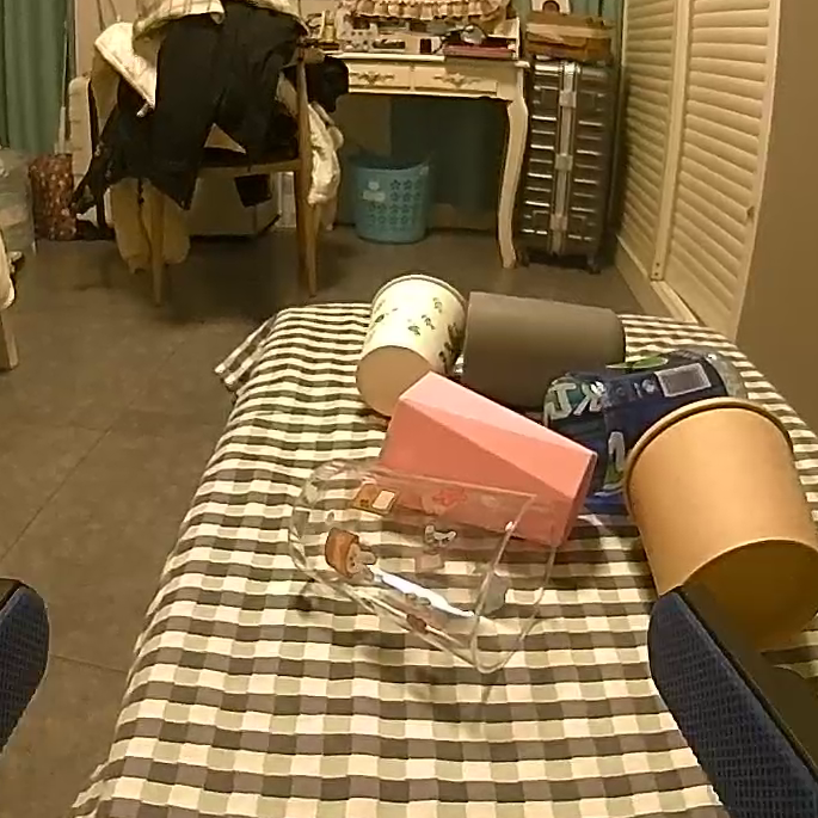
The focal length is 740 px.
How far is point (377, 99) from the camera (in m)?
2.60
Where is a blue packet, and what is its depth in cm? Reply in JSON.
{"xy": [601, 410], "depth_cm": 35.2}
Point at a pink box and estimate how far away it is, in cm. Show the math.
Pixel: (448, 431)
Edge pixels: (394, 412), (580, 505)
Size in pixels = sqrt((580 - 394)^2 + (505 - 412)^2) = 208 px
True size: about 9.8 cm
Distance from the camera = focal length * true size / size in pixels = 740 * 9.8 / 208 = 34.9 cm
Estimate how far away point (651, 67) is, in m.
2.07
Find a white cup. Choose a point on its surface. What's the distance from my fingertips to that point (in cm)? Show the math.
Where the fingertips would meet: at (344, 570), depth: about 13.1 cm
White cup: at (416, 330), depth: about 44.5 cm
Forward = object depth - fingertip depth = 44.5 - 13.1 = 31.4 cm
Right of the fingertips: about 4.3 cm
Down from the fingertips: about -6.4 cm
Straight-line distance = sqrt(forward^2 + right^2 + down^2) = sqrt(31.4^2 + 4.3^2 + (-6.4)^2) = 32.3 cm
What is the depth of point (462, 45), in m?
2.23
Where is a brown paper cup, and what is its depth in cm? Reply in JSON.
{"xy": [714, 491], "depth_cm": 26.4}
